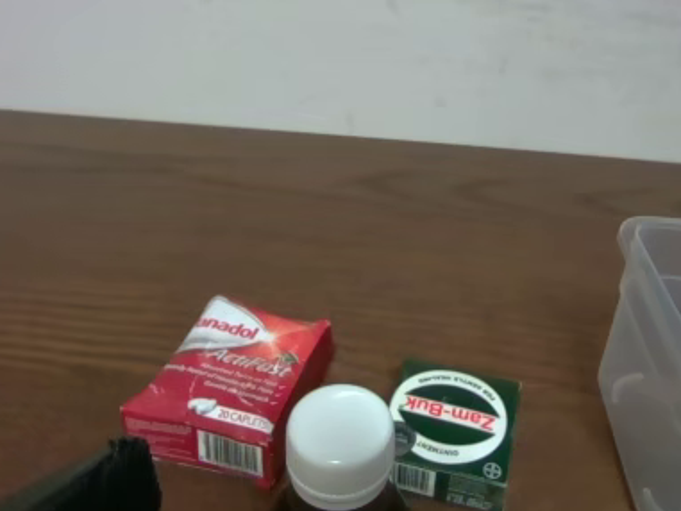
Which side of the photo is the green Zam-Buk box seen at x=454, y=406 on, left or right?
right
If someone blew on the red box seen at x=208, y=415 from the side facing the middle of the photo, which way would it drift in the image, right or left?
left
